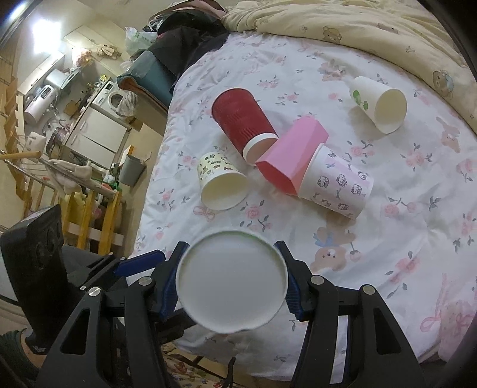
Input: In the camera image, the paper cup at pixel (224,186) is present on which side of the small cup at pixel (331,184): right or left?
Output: left
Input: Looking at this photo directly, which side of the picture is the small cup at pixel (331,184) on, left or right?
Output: right
